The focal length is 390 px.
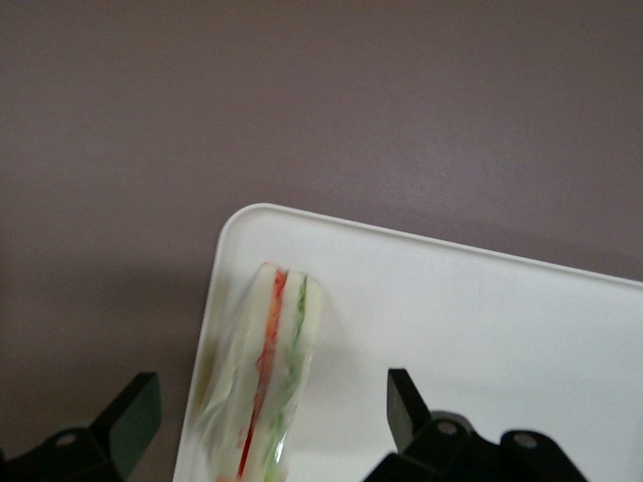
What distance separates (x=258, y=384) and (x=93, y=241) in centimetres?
17.6

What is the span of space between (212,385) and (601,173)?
351 mm

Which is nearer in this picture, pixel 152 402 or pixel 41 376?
pixel 152 402

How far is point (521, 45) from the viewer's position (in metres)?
0.31

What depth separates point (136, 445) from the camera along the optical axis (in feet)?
0.41

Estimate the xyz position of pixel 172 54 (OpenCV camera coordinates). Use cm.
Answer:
(-12.1, -15.3, 30.9)

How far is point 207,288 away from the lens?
31.2 centimetres

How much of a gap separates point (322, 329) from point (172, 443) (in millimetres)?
154

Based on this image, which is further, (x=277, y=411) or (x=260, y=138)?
(x=260, y=138)

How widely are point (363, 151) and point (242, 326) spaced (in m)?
0.17

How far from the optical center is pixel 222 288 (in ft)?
1.01

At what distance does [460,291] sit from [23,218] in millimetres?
356

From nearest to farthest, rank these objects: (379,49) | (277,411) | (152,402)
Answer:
(152,402), (277,411), (379,49)

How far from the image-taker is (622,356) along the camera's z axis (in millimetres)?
310

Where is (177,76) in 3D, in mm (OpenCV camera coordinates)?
(-117, -135, 309)

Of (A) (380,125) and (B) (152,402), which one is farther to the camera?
(A) (380,125)

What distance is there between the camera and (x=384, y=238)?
0.31 metres

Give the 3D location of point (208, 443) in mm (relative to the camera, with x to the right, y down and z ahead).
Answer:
(-81, 138, 271)

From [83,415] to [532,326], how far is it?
37.0cm

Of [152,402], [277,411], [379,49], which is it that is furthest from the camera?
[379,49]

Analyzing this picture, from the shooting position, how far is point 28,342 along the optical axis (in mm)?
314

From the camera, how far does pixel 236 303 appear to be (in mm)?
311

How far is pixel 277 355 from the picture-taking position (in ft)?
0.95
